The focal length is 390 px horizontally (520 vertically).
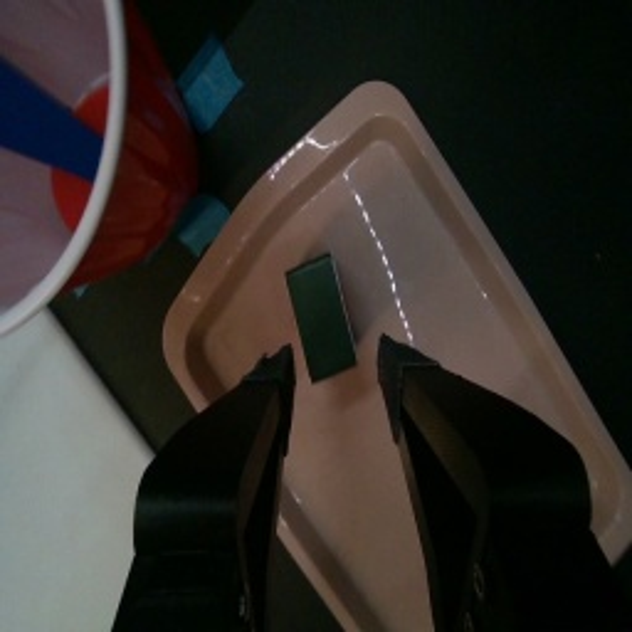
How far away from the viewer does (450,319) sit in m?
0.211

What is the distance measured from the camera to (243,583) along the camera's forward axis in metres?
0.077

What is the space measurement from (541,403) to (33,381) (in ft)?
0.935

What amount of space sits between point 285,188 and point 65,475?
6.87 inches

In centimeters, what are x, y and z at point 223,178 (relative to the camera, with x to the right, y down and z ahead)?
(-5.1, -5.6, 20.9)

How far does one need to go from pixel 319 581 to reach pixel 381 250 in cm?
13.8

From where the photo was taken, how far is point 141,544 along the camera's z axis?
0.070m

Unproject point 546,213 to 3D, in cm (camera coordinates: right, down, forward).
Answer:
(12.4, -4.2, 20.7)

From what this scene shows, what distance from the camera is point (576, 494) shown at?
0.233 ft

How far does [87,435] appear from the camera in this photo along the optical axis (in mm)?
217

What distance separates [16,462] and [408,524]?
0.226 meters

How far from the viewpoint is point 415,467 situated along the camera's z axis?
0.115 metres

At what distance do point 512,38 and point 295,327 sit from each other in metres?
0.163

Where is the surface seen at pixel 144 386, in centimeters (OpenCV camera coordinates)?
(-9.8, 2.9, 21.7)

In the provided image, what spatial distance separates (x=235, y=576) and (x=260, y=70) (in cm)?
19.1

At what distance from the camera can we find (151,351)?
21.5 centimetres

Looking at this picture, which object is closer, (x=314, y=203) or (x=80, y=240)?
(x=80, y=240)

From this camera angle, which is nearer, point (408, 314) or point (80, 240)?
point (80, 240)

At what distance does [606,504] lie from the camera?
0.211m

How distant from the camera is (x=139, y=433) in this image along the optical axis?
218 mm

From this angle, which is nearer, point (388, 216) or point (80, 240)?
point (80, 240)
